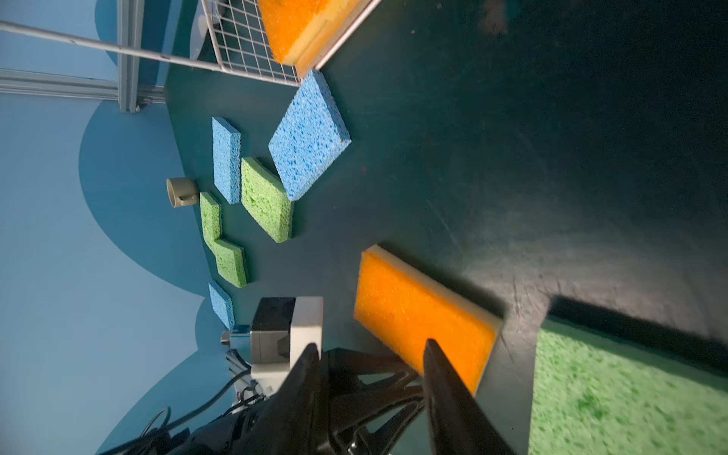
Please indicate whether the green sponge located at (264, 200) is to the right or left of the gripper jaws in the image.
left

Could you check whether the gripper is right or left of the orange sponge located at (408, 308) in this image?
left

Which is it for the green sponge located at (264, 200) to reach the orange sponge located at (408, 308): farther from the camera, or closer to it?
closer

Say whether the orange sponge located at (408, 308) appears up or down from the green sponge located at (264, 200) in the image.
down

